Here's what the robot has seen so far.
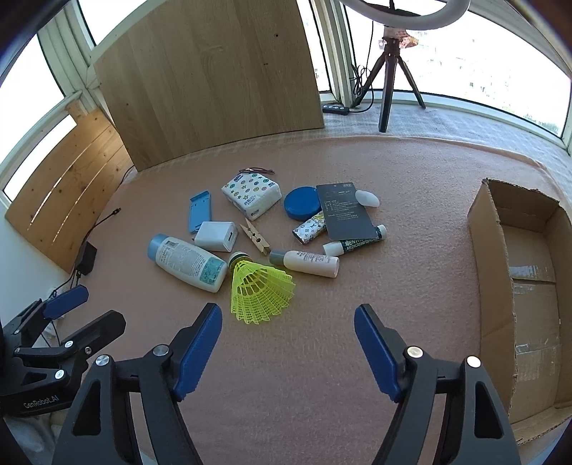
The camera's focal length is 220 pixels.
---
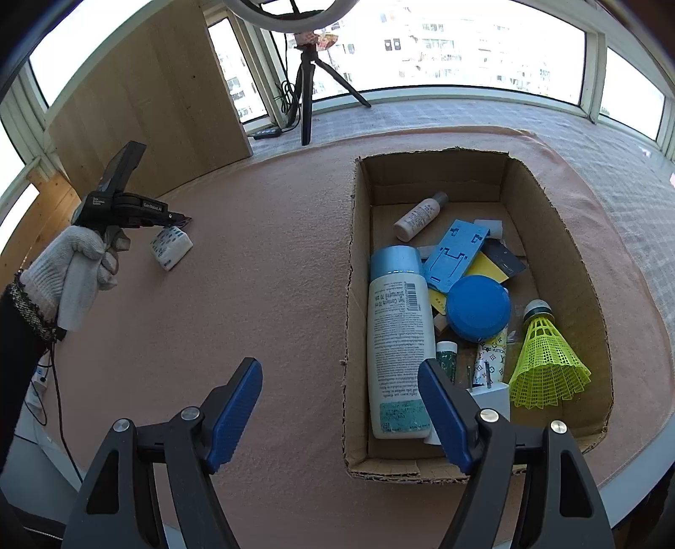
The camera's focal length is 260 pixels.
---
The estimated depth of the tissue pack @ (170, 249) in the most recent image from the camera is 11.9 in.
